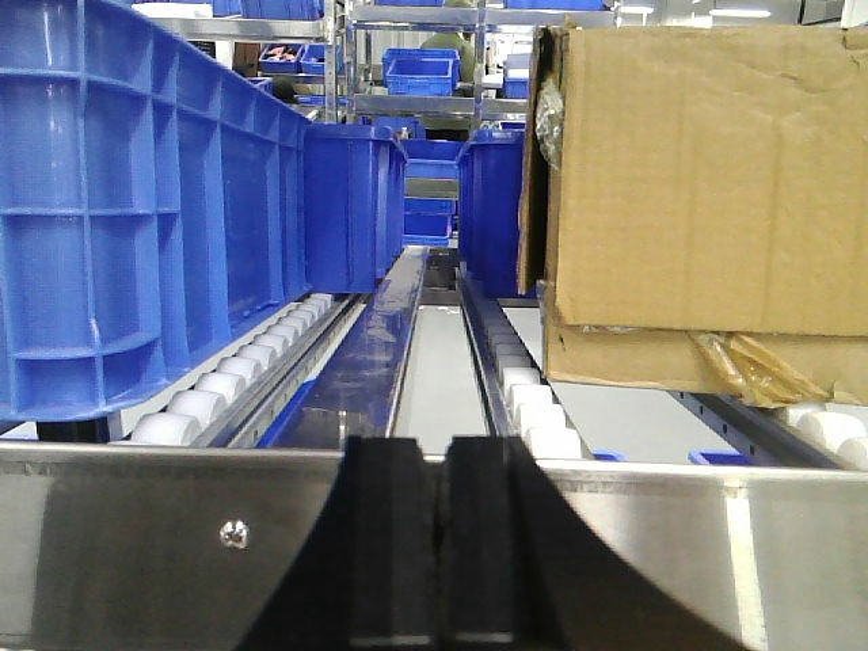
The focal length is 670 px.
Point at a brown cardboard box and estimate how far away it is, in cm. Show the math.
Location: (699, 190)
Edges: (692, 391), (698, 29)
Size in the image = √((698 − 692)² + (391 − 29)²) = 362 px
Physical size ≈ 18.7 cm
Distance from the camera = focal length × physical size ÷ size in the image = 670 × 18.7 ÷ 362 = 34.6 cm
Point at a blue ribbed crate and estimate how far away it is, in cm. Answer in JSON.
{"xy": [137, 205], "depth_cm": 28.2}
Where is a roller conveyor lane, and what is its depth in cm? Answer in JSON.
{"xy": [524, 393], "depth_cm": 37.9}
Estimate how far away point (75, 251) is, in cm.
25.5
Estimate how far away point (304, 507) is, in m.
0.213
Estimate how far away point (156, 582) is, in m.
0.205
